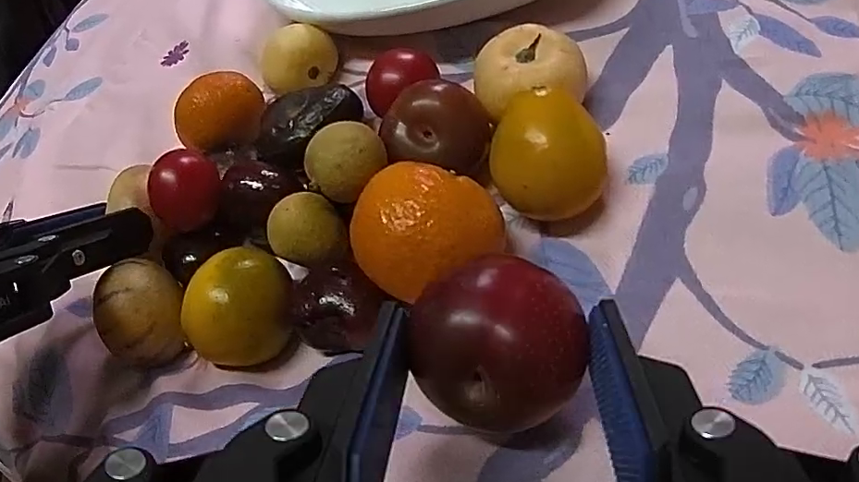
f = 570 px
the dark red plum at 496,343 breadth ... 3.8 centimeters
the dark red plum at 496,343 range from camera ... 10.8 centimeters
